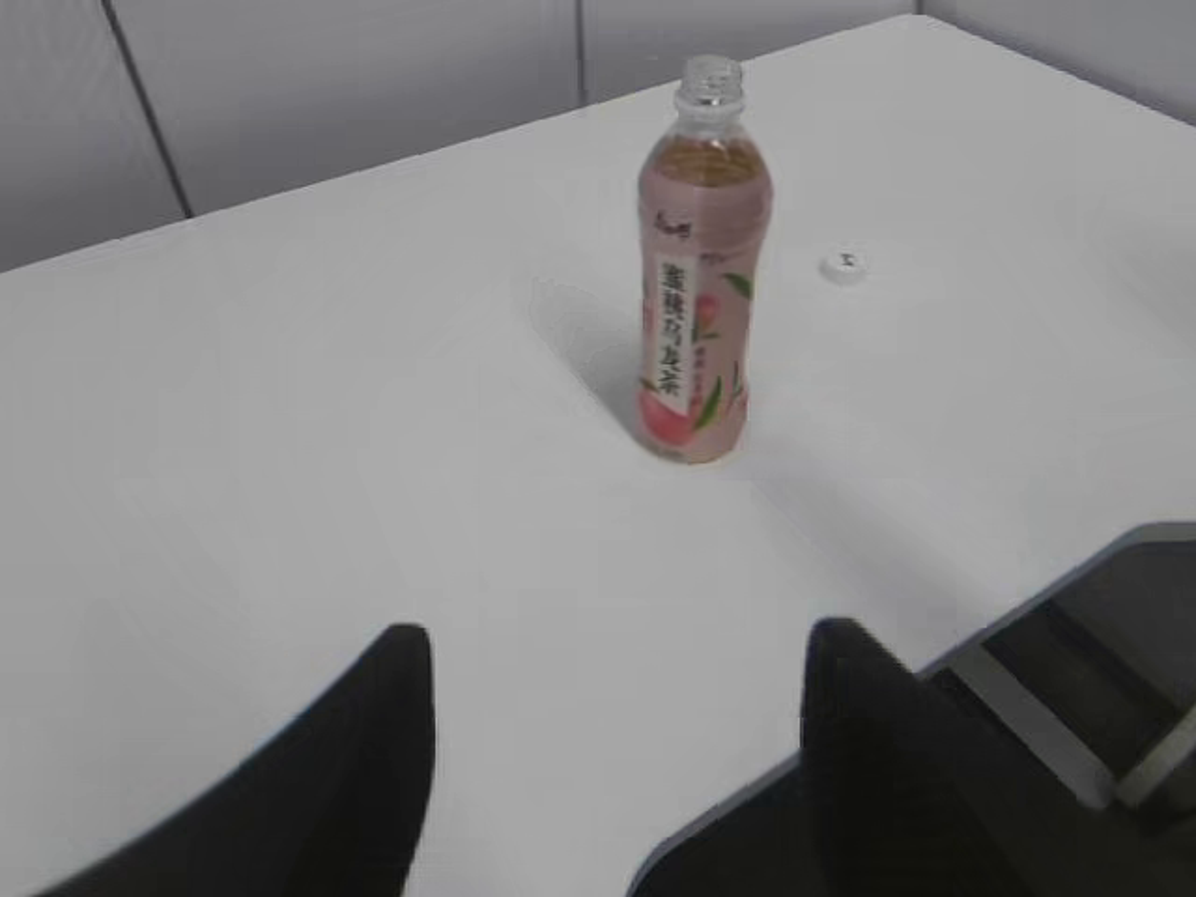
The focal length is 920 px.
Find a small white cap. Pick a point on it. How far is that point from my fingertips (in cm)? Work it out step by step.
Where the fingertips would meet: pixel (615, 659), depth ≈ 12.0 cm
Small white cap: pixel (845, 270), depth ≈ 61.0 cm
Ahead = object depth − fingertip depth = 61.0 − 12.0 = 49.0 cm
Right of the fingertips ≈ 16.2 cm
Down from the fingertips ≈ -12.9 cm
Total distance = √(ahead² + right² + down²) = √(49.0² + 16.2² + (-12.9)²) = 53.2 cm
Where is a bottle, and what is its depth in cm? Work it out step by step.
Pixel: (703, 178)
Edge pixels: (643, 259), (757, 259)
Apparent size = 757 − 643 = 114 px
True size ≈ 5.2 cm
Distance = focal length × true size / apparent size = 920 × 5.2 / 114 = 42.0 cm
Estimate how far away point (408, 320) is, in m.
0.597
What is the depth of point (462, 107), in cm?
85.6
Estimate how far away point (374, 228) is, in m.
0.675
